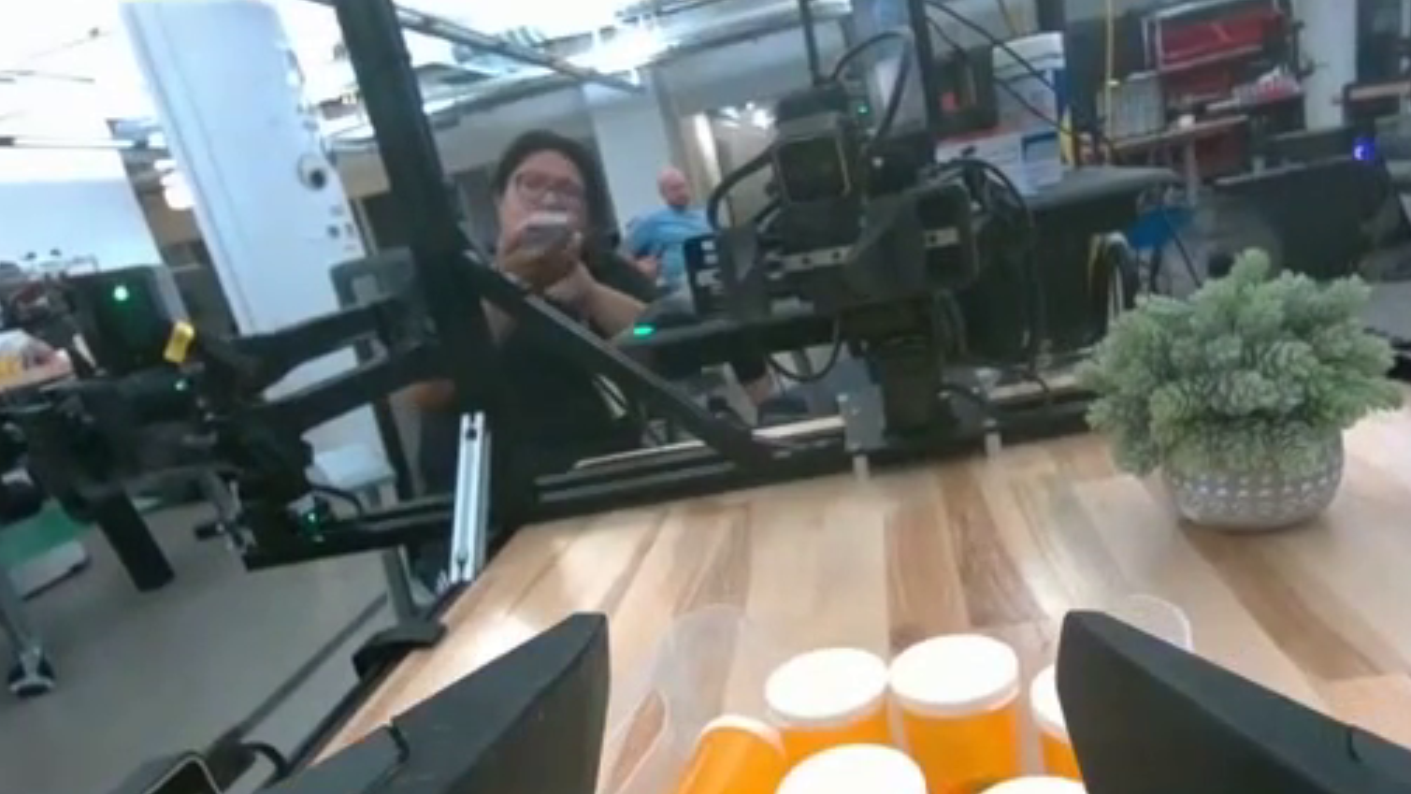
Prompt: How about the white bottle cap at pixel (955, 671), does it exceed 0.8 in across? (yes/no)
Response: yes

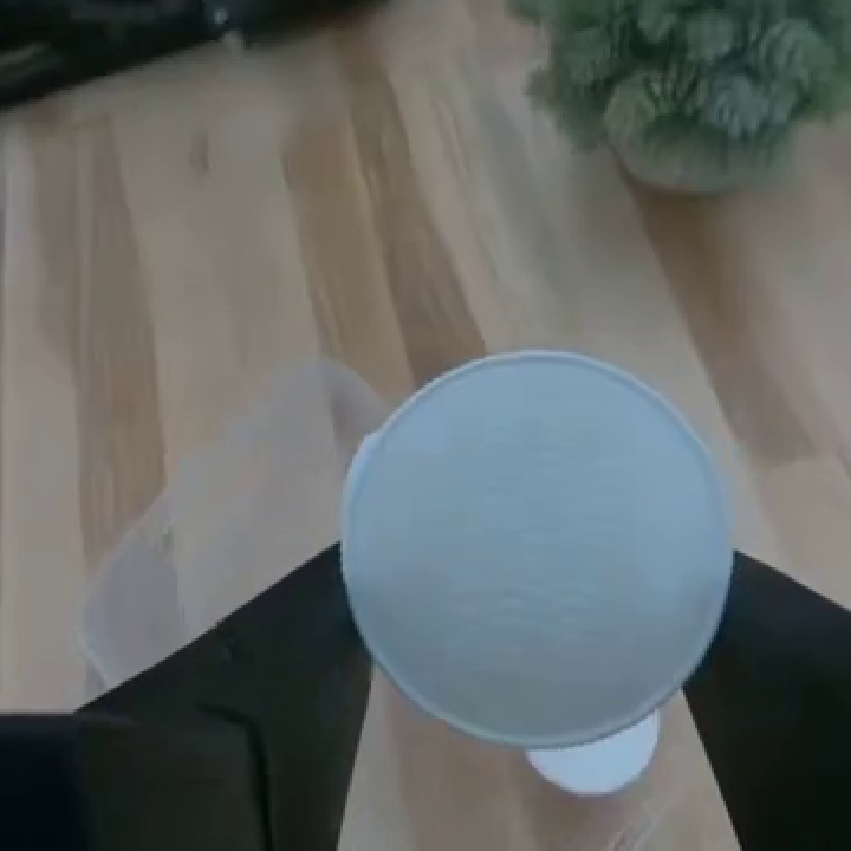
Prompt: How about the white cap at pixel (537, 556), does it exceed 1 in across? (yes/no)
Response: yes

